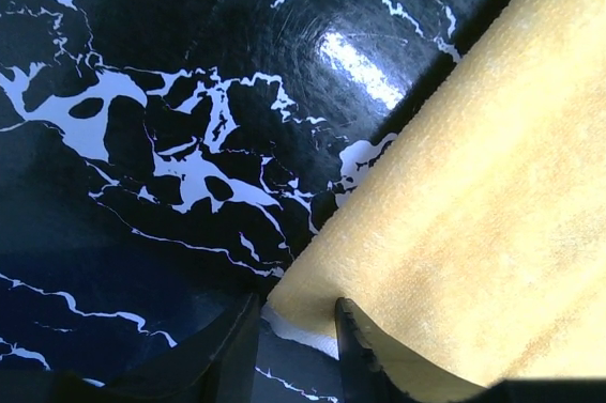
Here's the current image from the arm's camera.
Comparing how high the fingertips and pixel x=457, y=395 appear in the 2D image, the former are higher.
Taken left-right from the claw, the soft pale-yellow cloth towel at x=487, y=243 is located 6.6 centimeters to the right.
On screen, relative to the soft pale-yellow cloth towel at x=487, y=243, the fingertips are lower.
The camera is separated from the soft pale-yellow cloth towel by 14.3 centimeters.
